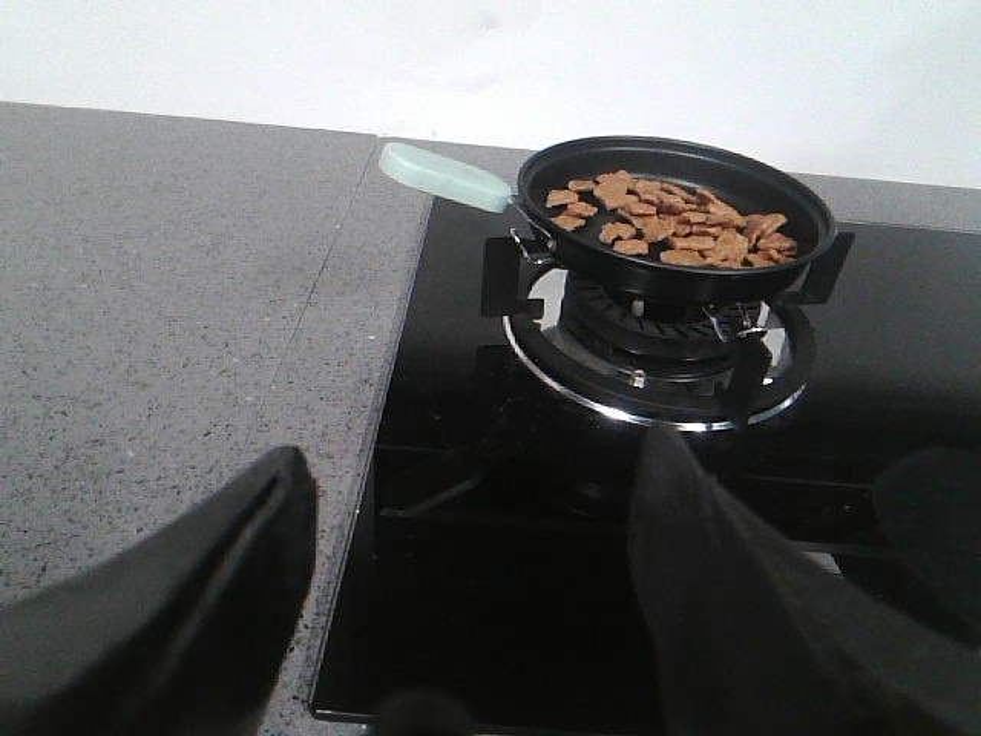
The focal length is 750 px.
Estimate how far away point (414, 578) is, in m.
0.298
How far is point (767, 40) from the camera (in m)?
0.606
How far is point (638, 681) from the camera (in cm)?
27.1
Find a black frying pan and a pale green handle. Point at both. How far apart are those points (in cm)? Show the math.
Black frying pan: at (751, 184), depth ≈ 44.8 cm
Pale green handle: at (437, 175), depth ≈ 33.5 cm
Offset in the image plane ≈ 17.9 cm
Depth offset = 44.8 - 33.5 = 11.3 cm
Straight-line distance = √(offset in the image plane² + depth offset²) = √(17.9² + 11.3²) = 21.2 cm
